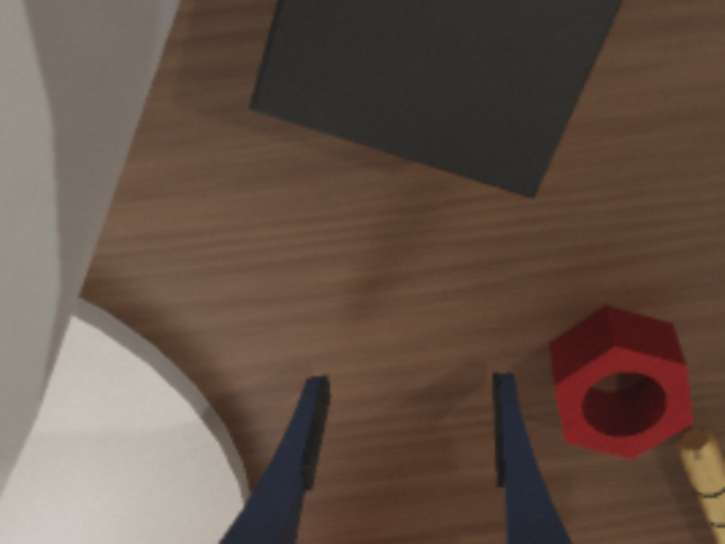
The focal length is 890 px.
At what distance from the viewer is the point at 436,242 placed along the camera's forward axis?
129 mm

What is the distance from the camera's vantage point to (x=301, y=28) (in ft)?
0.27

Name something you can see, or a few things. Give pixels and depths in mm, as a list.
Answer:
- nut (631,407): 137 mm

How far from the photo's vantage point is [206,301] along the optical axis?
0.14 metres

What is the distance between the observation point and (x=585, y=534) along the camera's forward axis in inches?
6.30

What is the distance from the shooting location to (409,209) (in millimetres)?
126

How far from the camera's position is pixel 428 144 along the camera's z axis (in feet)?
0.29
